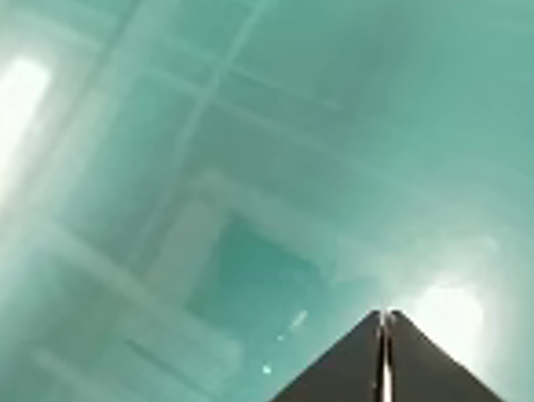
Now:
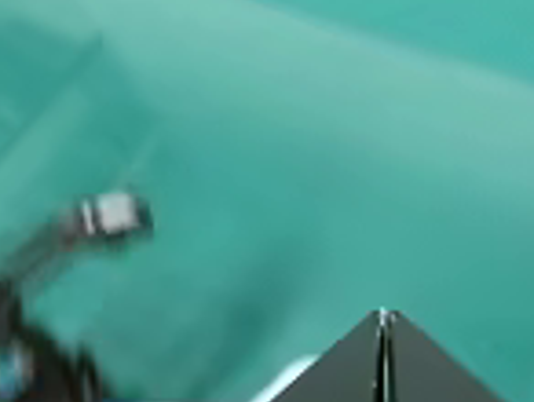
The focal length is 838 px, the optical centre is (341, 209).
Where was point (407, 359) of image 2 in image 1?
on the gripper
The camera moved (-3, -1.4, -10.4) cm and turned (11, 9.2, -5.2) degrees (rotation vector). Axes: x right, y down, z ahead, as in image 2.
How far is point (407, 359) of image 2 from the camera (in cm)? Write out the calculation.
Same point in image 1: it moves with the camera, so can't triangulate
Depth by eye ≈ 14.4 cm
